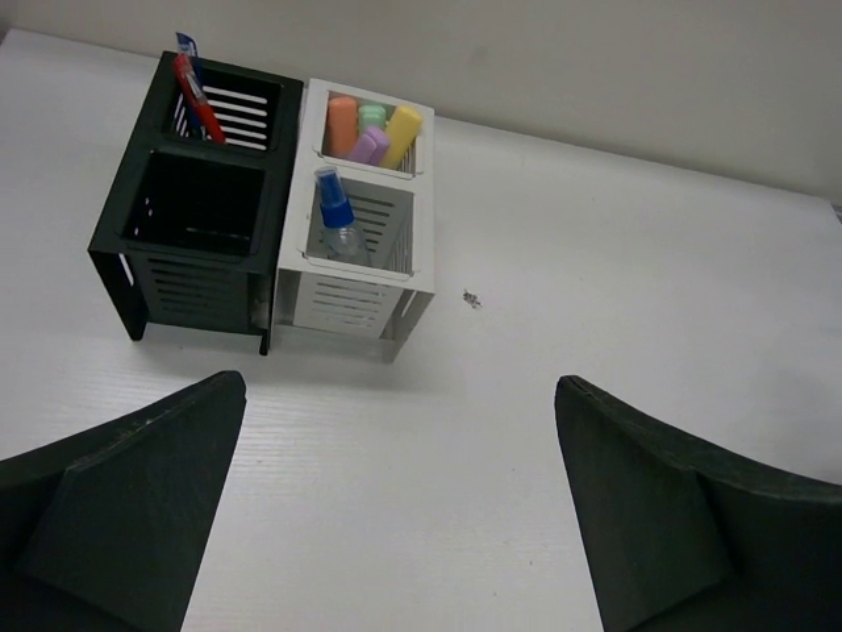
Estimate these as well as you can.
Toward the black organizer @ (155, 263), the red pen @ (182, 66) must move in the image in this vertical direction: down.
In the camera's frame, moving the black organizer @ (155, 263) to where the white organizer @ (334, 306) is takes 10.2 cm right, 2.4 cm down and 6.5 cm forward.
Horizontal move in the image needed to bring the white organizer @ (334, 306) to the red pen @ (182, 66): left.
